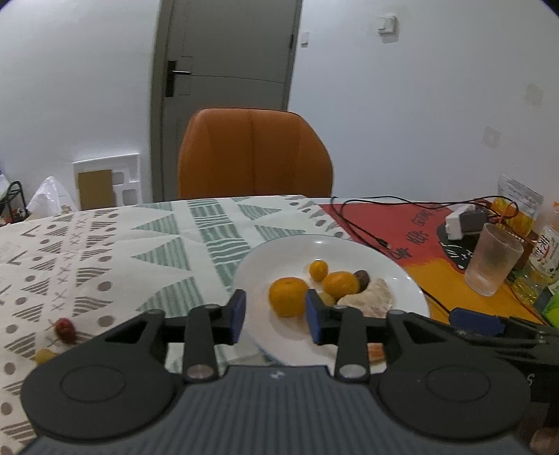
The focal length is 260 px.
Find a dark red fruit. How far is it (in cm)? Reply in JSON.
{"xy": [65, 329], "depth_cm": 16.8}
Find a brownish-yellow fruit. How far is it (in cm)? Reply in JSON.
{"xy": [286, 293], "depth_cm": 23.5}
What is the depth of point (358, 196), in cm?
112.4
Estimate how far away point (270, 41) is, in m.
1.33
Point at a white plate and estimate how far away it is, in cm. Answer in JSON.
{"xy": [284, 338], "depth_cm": 21.4}
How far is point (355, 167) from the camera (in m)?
1.12
